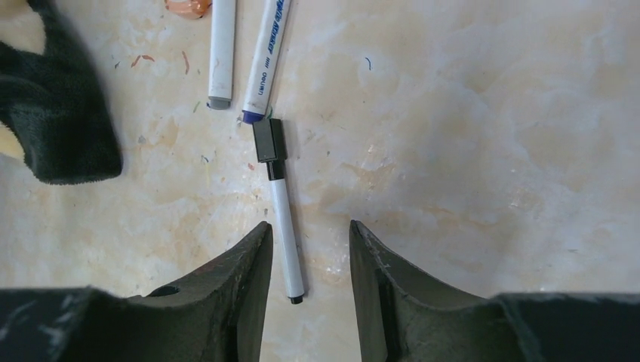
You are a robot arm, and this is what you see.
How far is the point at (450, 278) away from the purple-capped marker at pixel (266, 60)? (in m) Around 0.147 m
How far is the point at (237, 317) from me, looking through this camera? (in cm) Around 8.0 cm
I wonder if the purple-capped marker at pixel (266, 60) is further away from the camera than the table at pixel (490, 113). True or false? True
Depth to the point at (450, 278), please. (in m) Around 0.158 m
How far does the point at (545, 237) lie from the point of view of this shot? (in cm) Around 14.1 cm
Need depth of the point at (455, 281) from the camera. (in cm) Around 15.7 cm
